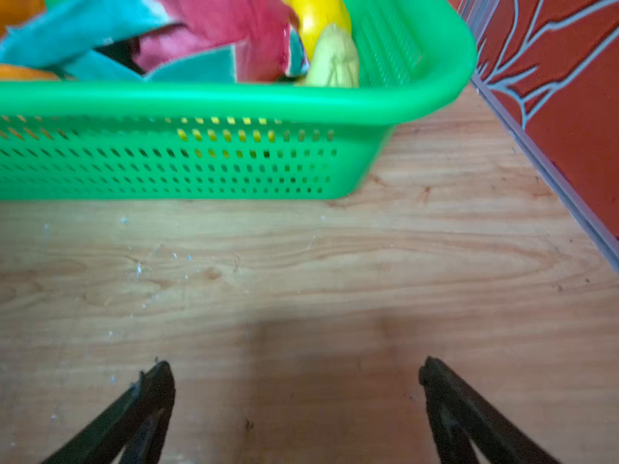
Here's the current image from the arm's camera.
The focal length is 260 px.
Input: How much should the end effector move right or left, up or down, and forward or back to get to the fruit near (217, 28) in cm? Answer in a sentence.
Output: Move 4.8 centimetres to the left, 11.7 centimetres up and 13.4 centimetres forward.
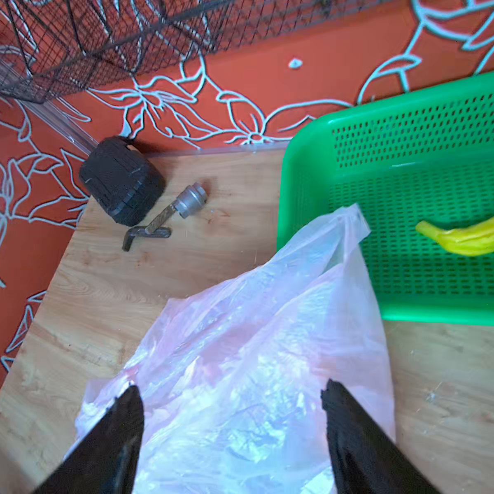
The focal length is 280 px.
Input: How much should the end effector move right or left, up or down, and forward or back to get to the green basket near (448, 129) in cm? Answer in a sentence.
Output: Move 28.2 centimetres to the right, 4.5 centimetres up and 31.7 centimetres forward.
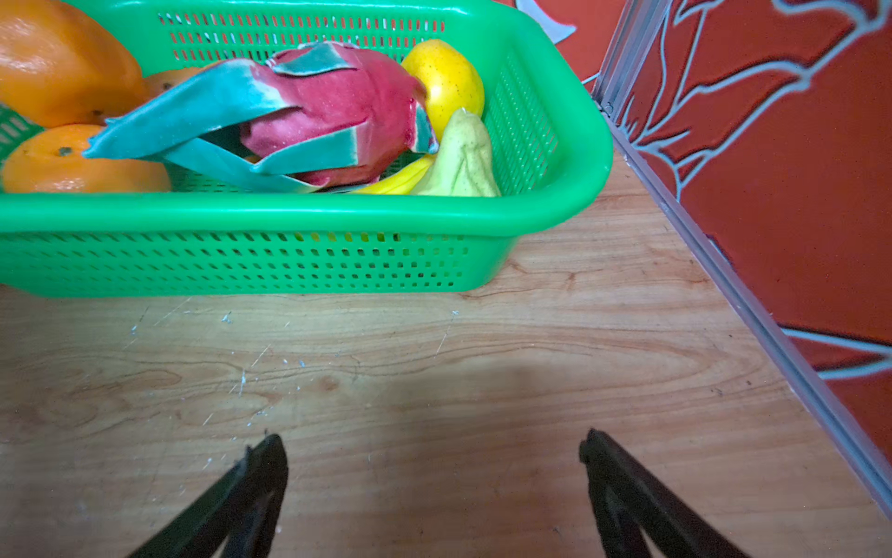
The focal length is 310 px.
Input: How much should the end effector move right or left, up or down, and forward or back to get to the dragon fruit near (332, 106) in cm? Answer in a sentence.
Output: Move 5.6 centimetres to the left, 8.5 centimetres up and 13.6 centimetres forward.
